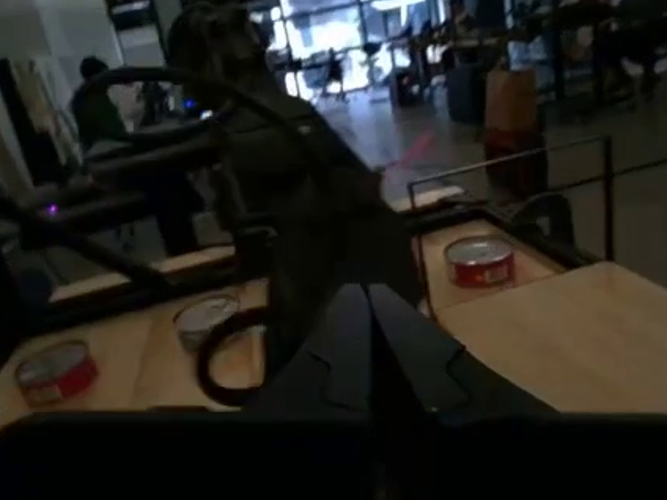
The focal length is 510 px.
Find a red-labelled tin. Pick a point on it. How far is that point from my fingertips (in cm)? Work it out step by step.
Where the fingertips would meet: at (363, 308), depth ≈ 10.9 cm
Red-labelled tin: at (479, 255), depth ≈ 63.6 cm
Ahead = object depth − fingertip depth = 63.6 − 10.9 = 52.7 cm
Right of the fingertips ≈ 19.5 cm
Down from the fingertips ≈ 2.4 cm
Distance = √(ahead² + right² + down²) = √(52.7² + 19.5² + 2.4²) = 56.2 cm
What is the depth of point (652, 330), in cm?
41.6
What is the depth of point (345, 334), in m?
0.08
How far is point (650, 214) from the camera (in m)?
2.60
